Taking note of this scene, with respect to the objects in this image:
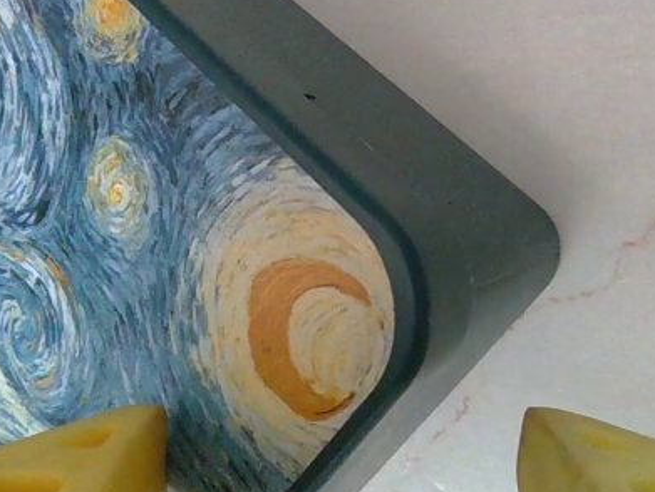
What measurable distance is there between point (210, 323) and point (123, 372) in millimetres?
20

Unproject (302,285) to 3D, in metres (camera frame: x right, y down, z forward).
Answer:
(-0.003, 0.005, 0.079)

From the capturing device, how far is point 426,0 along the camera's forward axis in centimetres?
14.5

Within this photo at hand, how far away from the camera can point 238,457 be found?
0.09 metres

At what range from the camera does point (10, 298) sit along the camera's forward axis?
11.2cm

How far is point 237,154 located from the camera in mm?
82

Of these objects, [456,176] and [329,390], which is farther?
[456,176]

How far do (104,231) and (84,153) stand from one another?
0.01 metres

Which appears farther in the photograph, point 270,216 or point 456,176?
point 456,176

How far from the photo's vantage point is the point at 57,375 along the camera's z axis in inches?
4.19

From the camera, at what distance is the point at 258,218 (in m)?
0.08

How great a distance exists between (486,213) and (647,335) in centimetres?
4.5

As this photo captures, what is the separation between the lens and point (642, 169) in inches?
4.91

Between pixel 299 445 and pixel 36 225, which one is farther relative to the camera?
pixel 36 225

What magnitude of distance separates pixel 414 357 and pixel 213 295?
0.03 meters

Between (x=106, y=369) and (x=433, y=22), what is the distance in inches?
3.92

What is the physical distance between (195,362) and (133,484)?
0.055 ft

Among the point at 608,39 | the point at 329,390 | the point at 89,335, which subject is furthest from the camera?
the point at 608,39

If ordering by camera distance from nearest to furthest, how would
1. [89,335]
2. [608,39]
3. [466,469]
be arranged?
[89,335] → [608,39] → [466,469]

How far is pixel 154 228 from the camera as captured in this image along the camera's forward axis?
91 mm

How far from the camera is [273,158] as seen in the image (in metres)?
0.08

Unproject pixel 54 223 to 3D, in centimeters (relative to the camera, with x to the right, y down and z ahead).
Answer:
(-4.3, -0.4, 10.3)

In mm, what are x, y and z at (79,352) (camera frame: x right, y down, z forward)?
(-38, 16, 103)
